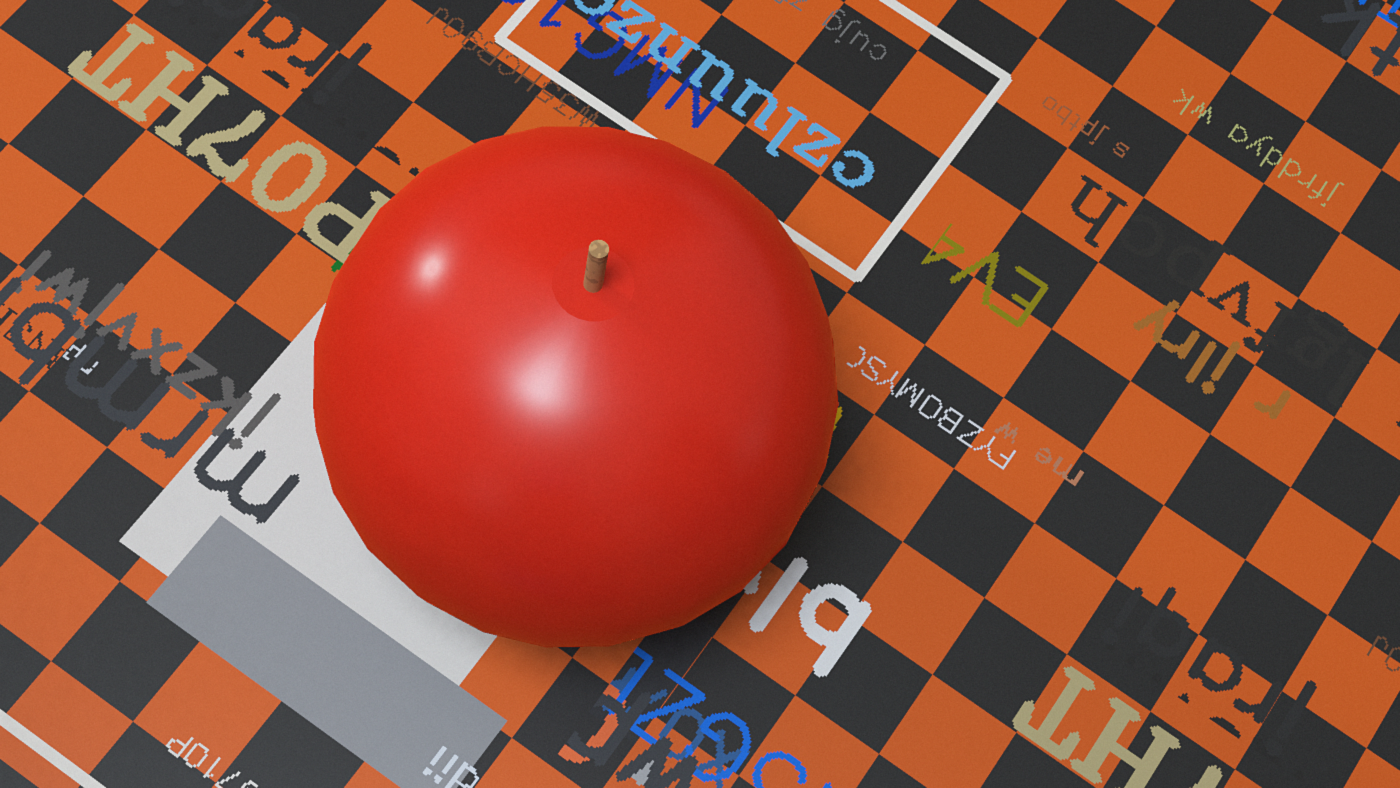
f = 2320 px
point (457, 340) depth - 295 millimeters
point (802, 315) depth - 311 millimeters
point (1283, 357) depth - 380 millimeters
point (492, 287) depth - 296 millimeters
